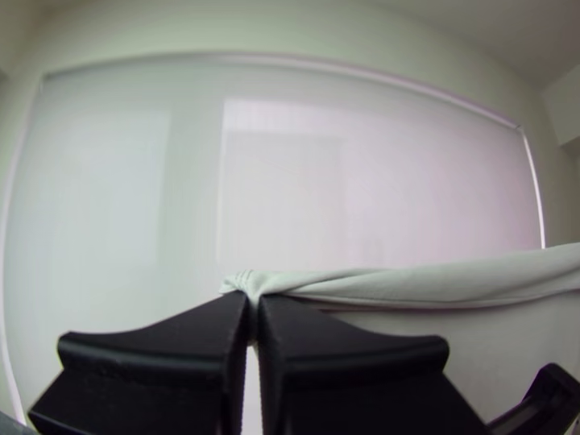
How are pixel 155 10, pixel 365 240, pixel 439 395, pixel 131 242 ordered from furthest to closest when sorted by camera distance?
1. pixel 155 10
2. pixel 365 240
3. pixel 131 242
4. pixel 439 395

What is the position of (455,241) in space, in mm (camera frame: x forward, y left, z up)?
(667, -458, -62)

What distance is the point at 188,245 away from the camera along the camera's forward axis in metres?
0.555

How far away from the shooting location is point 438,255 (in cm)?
64.8

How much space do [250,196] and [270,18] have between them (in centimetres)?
61.9

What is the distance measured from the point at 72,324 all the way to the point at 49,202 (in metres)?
0.317

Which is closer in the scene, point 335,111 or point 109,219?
point 109,219

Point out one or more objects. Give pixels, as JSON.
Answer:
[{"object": "t-shirt", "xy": [449, 283]}]

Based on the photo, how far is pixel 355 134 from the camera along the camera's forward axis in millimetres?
678

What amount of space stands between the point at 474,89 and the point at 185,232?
112.1 cm

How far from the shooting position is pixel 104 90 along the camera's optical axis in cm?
59.8

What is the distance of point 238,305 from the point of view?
81mm

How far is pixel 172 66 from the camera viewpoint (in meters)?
0.645

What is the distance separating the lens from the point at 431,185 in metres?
0.688

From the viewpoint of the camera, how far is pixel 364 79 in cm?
73.2

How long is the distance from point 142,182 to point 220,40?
0.482m

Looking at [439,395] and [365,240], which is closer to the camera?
[439,395]

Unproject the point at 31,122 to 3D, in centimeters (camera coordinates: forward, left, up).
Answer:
(54.0, 78.5, 30.9)
